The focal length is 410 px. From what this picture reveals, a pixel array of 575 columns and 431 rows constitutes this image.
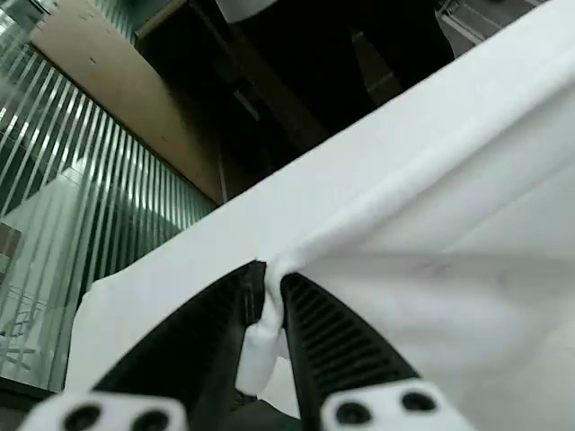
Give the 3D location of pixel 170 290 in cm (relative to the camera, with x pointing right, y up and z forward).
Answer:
(-14.7, -10.9, 55.7)

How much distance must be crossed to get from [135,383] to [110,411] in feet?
0.035

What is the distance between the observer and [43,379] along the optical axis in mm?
600

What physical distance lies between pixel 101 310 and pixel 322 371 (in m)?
0.589

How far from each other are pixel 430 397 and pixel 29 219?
0.785 meters

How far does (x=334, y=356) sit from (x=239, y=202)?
493 millimetres

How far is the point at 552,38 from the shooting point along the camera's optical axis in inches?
18.31

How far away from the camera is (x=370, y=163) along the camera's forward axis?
496 mm

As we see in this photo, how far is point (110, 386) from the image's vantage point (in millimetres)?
78

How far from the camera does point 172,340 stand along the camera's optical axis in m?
0.095

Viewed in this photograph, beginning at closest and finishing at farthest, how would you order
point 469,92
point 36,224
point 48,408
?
point 48,408 → point 469,92 → point 36,224

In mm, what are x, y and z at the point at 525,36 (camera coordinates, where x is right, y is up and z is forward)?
(291, 206, 483)

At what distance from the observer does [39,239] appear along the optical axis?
27.62 inches

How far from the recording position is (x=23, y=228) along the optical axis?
2.270ft

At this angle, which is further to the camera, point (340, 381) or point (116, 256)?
point (116, 256)

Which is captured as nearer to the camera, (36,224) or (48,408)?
(48,408)

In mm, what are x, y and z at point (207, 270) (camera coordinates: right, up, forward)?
(-94, -80, 543)

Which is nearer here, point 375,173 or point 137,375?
point 137,375

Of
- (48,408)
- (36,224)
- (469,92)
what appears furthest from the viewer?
(36,224)

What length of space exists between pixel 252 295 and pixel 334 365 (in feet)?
0.133

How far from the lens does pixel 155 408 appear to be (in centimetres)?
7.1

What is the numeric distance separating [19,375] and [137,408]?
63.8cm

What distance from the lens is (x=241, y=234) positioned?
0.548 metres
